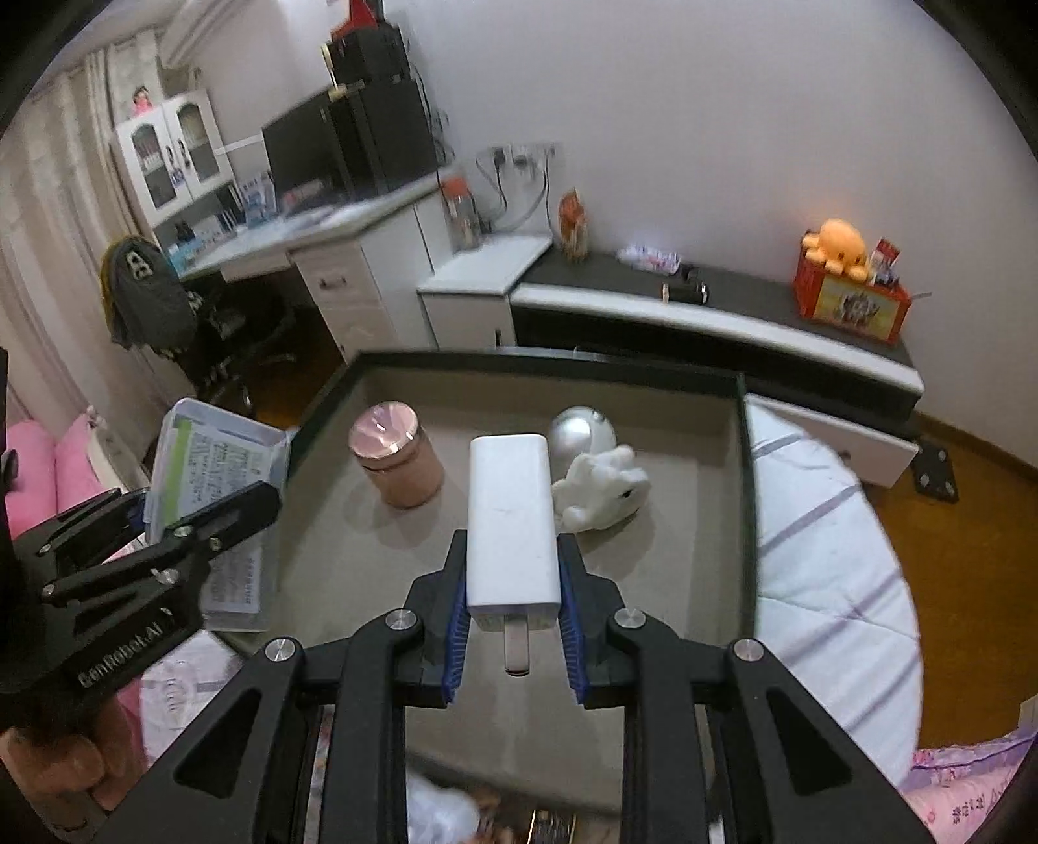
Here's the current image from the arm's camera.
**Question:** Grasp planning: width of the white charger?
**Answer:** 0.023m

